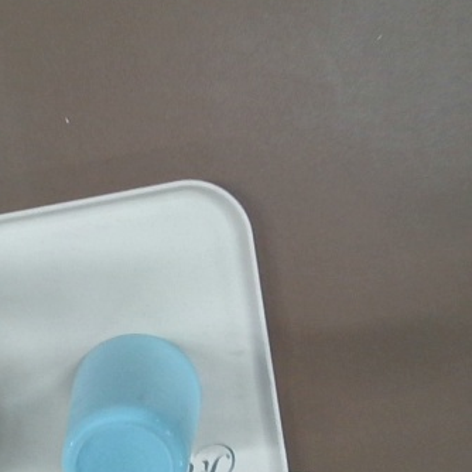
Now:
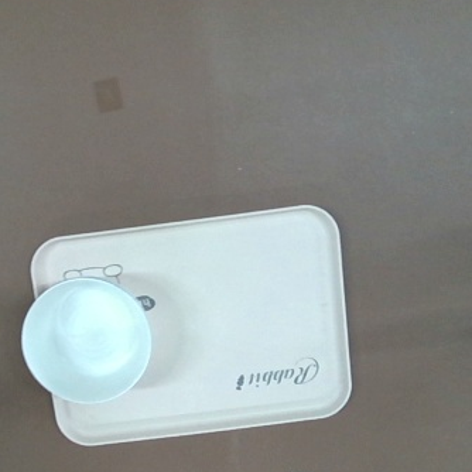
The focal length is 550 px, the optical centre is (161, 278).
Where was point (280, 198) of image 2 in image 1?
[144, 170]
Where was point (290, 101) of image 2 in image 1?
out of view
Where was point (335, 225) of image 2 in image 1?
[243, 213]
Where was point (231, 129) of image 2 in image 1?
[44, 48]
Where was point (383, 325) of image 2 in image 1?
[344, 383]
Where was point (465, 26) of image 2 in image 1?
out of view
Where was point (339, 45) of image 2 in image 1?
out of view
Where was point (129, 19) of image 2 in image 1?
out of view
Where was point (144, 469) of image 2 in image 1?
out of view
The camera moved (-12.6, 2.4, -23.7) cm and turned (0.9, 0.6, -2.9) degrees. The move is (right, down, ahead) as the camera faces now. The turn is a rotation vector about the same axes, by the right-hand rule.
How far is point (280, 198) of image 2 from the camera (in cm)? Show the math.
In image 1: (144, 170)
Lens distortion: small
Corrected for the turn = (144, 170) rotated by (-0.9, -0.6, 2.9) degrees = (144, 178)
Disparity in x = 144 - 280 = -136 px
Pixels from centre = 144 - 161 = -17 px
Depth = (focal length * move right - pixels from centre * move ahead) / disparity = (550 * (-12.6) - (-17) * (-23.7)) / (-136) = (-6930 - 402.9) / (-136) = -7332.9 / (-136) = 53.9 cm
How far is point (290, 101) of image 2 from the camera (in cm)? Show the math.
In image 1: out of view, so can't triangulate
Depth by eye: about 52.3 cm
